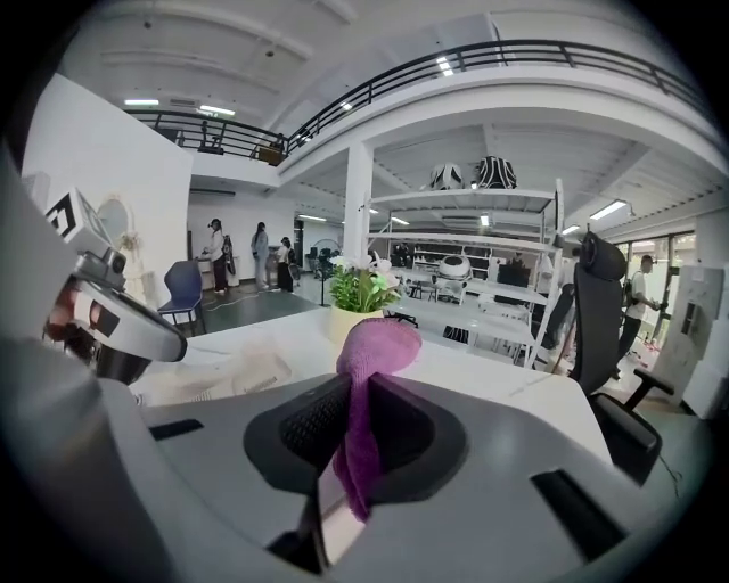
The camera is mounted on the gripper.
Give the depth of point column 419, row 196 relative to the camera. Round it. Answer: Maybe 1.54 metres.
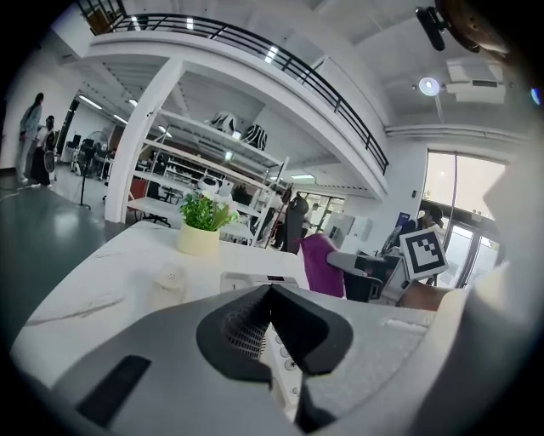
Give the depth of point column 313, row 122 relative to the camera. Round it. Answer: Maybe 1.64 metres.
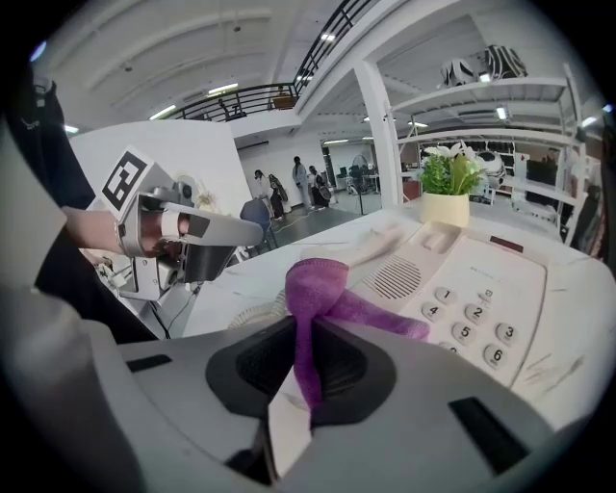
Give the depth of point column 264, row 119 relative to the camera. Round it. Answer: Maybe 2.87 metres.
